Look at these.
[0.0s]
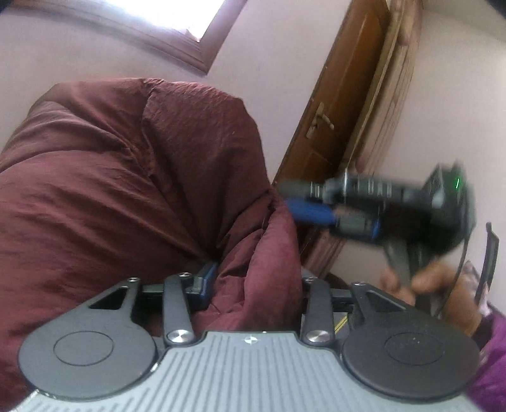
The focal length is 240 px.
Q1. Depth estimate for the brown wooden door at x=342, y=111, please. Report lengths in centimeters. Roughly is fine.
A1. approx. 120 cm

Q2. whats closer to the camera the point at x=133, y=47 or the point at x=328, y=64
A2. the point at x=133, y=47

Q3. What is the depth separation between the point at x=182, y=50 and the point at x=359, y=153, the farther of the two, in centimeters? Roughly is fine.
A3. approx. 82 cm

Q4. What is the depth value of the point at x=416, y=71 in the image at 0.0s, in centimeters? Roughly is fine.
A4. approx. 125 cm

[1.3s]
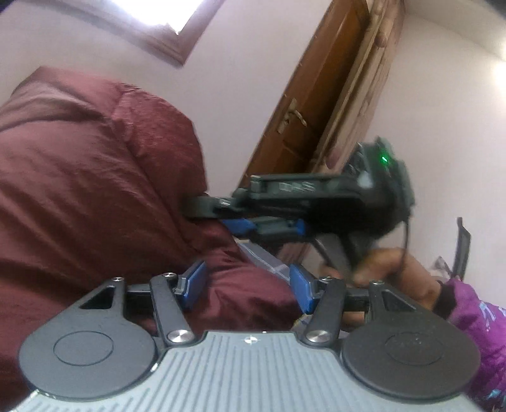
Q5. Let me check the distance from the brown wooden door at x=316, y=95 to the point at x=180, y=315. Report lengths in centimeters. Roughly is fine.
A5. approx. 131 cm

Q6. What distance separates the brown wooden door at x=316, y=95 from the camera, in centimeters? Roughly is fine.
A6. approx. 113 cm

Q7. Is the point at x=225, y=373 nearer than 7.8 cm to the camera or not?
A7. yes

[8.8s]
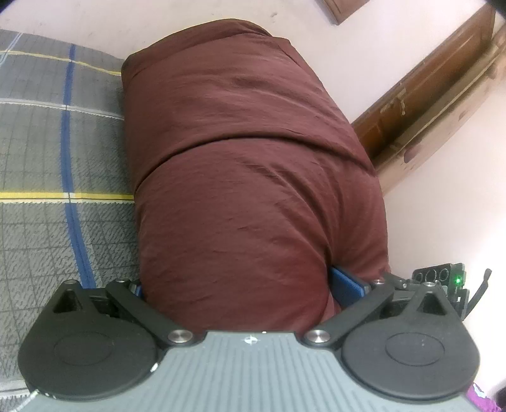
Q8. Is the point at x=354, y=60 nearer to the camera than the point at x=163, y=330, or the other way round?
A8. the point at x=163, y=330

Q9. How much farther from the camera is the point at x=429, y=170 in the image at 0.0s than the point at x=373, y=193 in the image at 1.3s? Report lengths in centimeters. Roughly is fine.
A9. 108 cm

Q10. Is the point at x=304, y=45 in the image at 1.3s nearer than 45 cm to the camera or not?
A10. no

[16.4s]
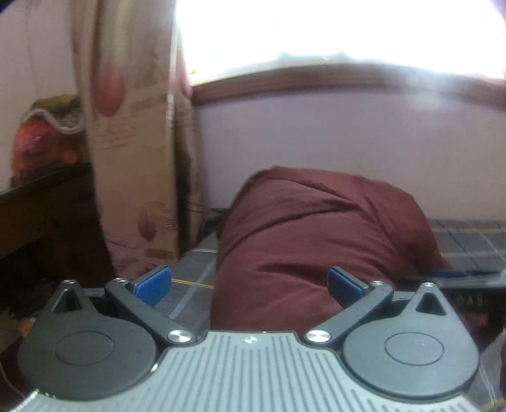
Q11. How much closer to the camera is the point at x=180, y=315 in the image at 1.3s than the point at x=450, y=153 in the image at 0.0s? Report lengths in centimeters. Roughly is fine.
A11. 104 cm

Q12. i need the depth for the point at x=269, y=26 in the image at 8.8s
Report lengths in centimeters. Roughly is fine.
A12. approx. 41 cm

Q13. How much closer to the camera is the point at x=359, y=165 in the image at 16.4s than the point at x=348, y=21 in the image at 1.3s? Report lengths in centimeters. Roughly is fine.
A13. 47 cm

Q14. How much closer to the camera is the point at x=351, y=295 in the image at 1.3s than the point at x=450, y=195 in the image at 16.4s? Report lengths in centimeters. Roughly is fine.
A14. 34 cm

